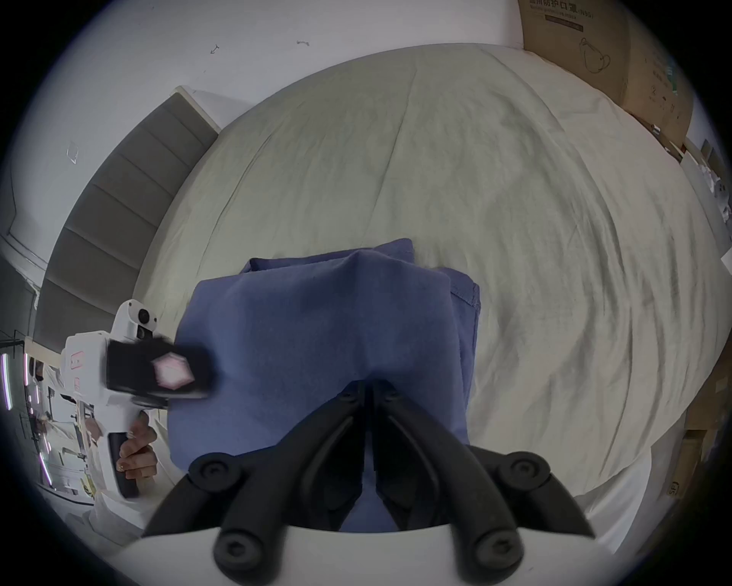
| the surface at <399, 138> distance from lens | 0.200 meters |
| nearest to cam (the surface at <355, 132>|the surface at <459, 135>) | the surface at <459, 135> |
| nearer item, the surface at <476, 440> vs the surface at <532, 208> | the surface at <476, 440> |
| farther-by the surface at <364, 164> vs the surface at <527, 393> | 0.104 meters |
